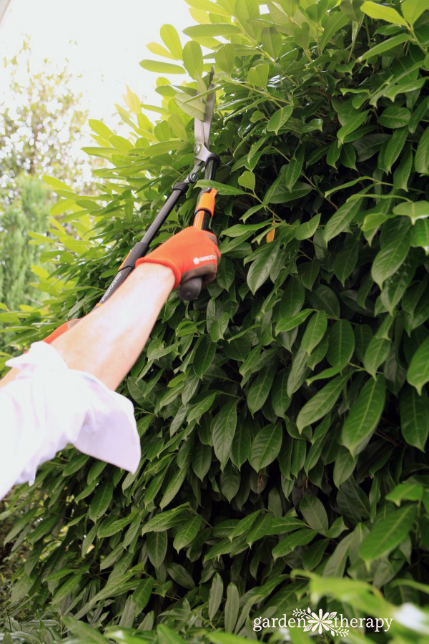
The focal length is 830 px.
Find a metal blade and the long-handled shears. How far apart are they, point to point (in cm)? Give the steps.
Metal blade: pixel (204, 127), depth ≈ 143.6 cm
Long-handled shears: pixel (169, 205), depth ≈ 144.0 cm
Difference in the image plane ≈ 14.8 cm
Depth difference = 144.0 − 143.6 = 0.4 cm
Straight-line distance = √(difference in the image plane² + depth difference²) = √(14.8² + 0.4²) = 14.8 cm
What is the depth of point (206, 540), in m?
1.40
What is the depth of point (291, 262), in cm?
129.7
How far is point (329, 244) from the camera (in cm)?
132.7
